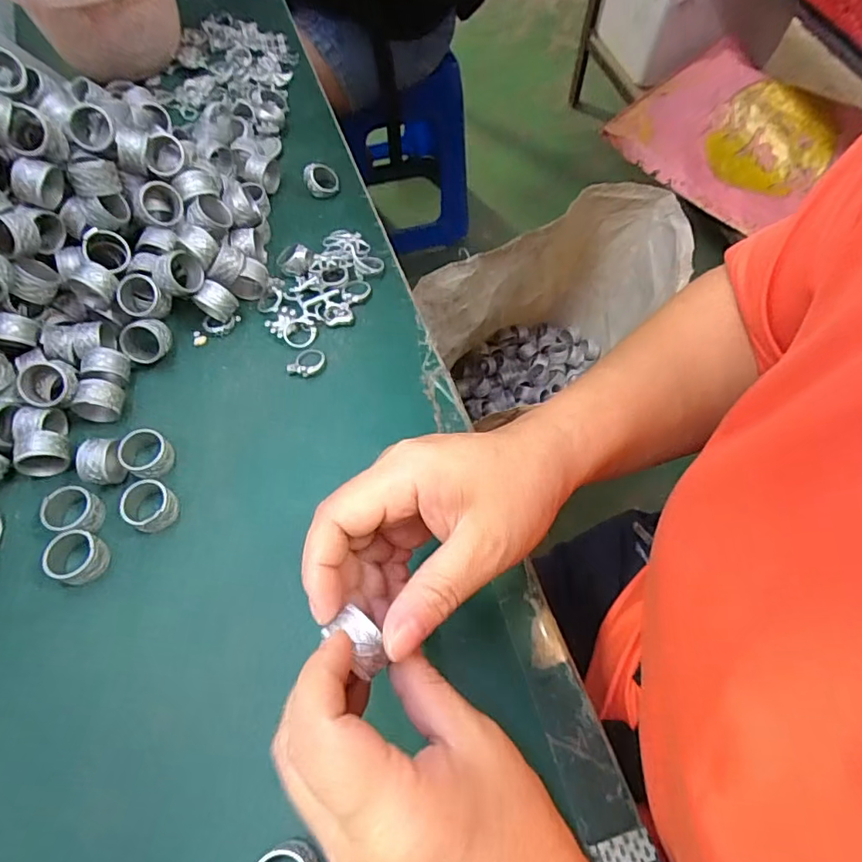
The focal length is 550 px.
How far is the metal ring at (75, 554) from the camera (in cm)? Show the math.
Edges: (41, 557), (110, 557)
Physical size ≈ 3.9 cm
Apparent size = 110 - 41 = 69 px
Distance from the camera = focal length * physical size / apparent size = 550 * 3.9 / 69 = 31.1 cm
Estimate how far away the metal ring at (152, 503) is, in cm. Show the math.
Edges: (118, 507), (179, 507)
Physical size ≈ 3.6 cm
Apparent size = 179 - 118 = 61 px
Distance from the camera = focal length * physical size / apparent size = 550 * 3.6 / 61 = 32.5 cm
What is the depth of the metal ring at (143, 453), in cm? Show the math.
Edges: (117, 453), (175, 453)
Physical size ≈ 3.6 cm
Apparent size = 175 - 117 = 58 px
Distance from the camera = focal length * physical size / apparent size = 550 * 3.6 / 58 = 34.1 cm
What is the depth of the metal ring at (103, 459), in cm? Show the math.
Edges: (76, 470), (125, 470)
Physical size ≈ 3.0 cm
Apparent size = 125 - 76 = 49 px
Distance from the camera = focal length * physical size / apparent size = 550 * 3.0 / 49 = 33.7 cm
